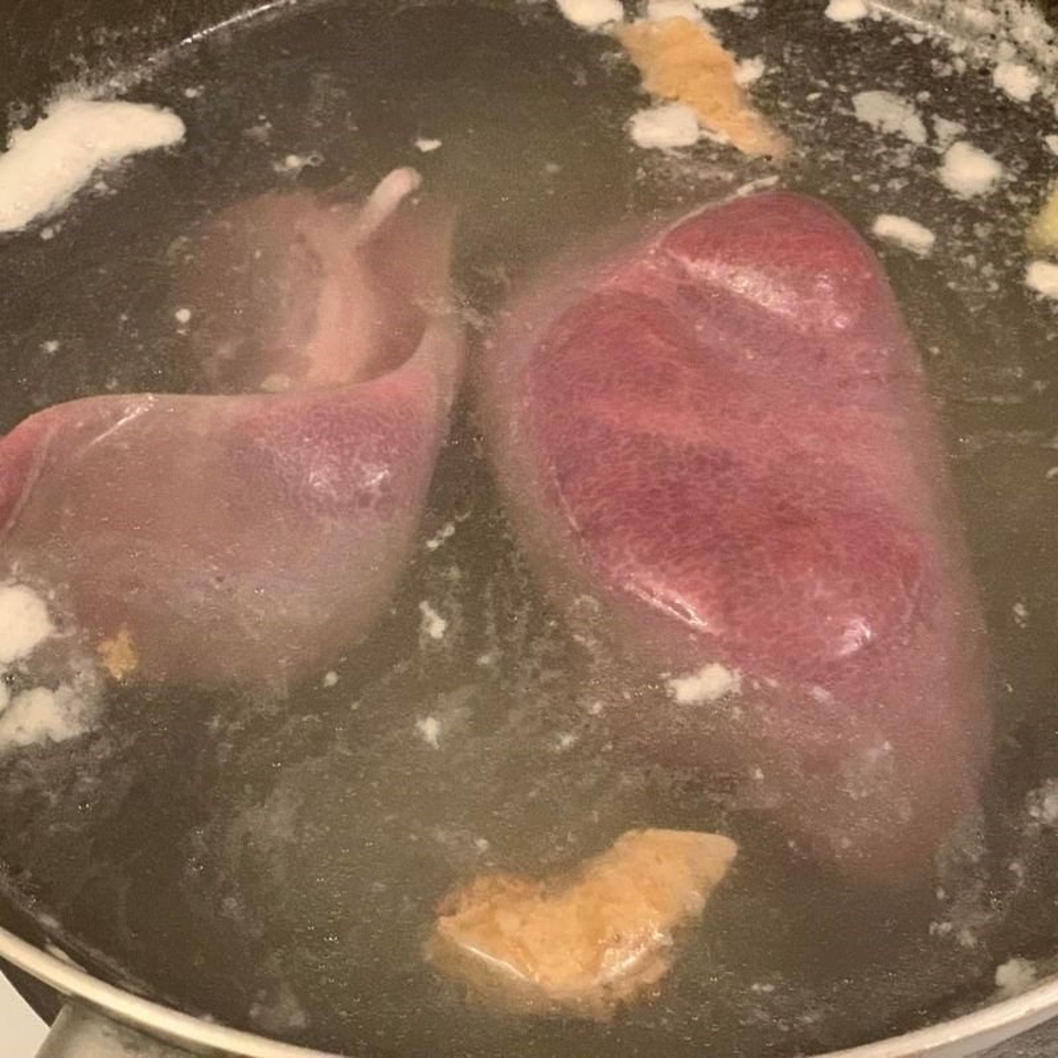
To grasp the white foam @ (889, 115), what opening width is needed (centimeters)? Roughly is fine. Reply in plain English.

I'd put it at 1cm.

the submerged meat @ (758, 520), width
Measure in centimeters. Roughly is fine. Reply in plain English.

My estimate is 8cm.

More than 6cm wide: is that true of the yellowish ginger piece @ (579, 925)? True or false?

False

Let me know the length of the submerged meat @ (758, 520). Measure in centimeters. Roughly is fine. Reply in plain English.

Somewhere around 13cm.

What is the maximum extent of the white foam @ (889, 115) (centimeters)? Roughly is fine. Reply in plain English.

I make the white foam @ (889, 115) about 2cm.

